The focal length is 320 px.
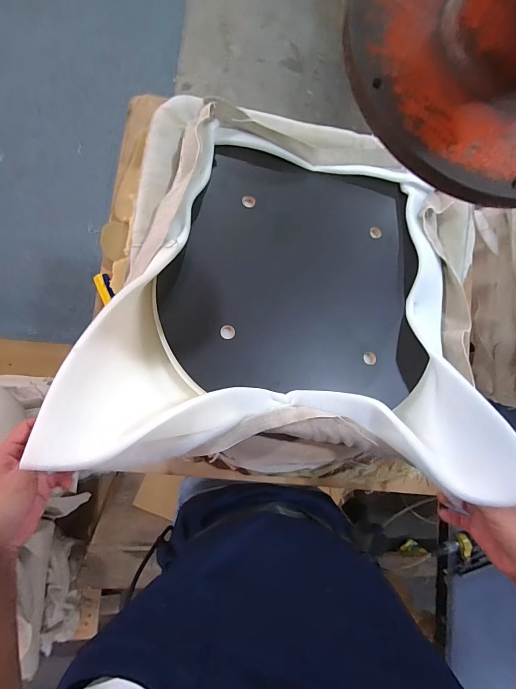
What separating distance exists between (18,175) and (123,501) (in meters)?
1.59

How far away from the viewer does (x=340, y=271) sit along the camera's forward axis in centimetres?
52.9

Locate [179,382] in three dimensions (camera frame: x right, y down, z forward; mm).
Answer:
(-114, 58, 458)

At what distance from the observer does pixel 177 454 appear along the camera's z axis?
38.5cm

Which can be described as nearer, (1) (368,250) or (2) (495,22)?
(2) (495,22)

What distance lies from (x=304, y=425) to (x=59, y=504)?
1.08 m

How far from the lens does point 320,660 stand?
0.20 meters

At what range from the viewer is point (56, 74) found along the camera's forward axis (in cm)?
168.6

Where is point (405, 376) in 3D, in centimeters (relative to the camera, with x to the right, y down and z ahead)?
(22.8, 5.3, 49.7)

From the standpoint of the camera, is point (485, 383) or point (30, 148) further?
point (30, 148)

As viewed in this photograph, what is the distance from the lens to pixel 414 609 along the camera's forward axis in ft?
4.02

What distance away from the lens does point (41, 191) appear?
1.54 meters

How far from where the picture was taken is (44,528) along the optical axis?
1.01m

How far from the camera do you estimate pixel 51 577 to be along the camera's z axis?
41.38 inches

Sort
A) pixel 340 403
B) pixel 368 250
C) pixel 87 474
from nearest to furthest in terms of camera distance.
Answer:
pixel 340 403
pixel 368 250
pixel 87 474

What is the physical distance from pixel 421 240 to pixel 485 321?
0.47 metres

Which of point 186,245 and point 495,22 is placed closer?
point 495,22

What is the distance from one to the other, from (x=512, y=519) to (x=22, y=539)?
0.54 m

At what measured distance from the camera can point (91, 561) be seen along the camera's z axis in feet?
3.83

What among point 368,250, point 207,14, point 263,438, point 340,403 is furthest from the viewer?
point 207,14

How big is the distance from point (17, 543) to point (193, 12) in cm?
237.2

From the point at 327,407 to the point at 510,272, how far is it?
660 mm

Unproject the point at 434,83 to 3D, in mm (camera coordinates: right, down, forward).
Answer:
(78, -114, 147)
